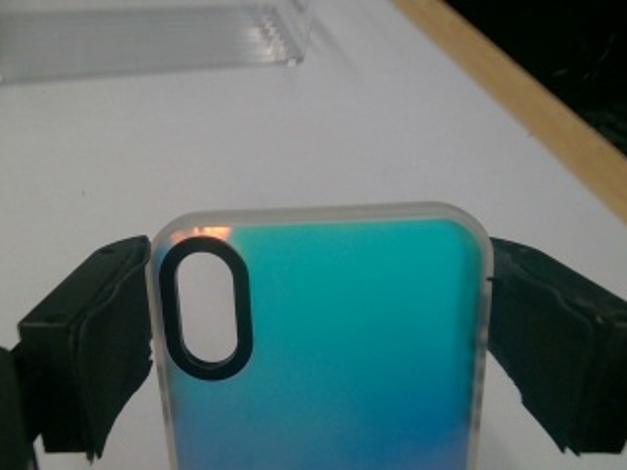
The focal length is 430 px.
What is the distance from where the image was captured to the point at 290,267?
0.265 feet

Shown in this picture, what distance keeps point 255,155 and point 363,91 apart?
0.390ft

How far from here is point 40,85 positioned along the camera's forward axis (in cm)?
27.6

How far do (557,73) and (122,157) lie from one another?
1.528 meters

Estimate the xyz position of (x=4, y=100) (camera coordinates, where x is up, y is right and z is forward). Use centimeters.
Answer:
(8.9, -20.4, 26.1)

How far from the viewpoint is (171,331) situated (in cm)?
8.3

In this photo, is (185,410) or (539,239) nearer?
(185,410)

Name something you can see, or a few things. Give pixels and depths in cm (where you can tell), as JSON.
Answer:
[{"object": "clear tray", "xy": [124, 38]}, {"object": "white table", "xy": [53, 167], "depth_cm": 23.8}, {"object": "phone case", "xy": [349, 331], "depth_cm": 8.4}]

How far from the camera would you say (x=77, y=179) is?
23.6 cm

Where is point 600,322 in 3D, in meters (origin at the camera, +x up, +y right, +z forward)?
(-0.012, 0.041, 0.064)

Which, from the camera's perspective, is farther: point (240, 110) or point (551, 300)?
point (240, 110)

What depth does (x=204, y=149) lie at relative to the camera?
0.883 feet

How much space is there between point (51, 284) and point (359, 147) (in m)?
0.207

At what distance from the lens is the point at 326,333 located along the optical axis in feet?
0.275

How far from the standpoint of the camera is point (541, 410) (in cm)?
7.8

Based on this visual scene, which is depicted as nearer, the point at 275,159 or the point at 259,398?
the point at 259,398

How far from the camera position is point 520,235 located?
0.278 metres

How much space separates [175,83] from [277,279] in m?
0.271
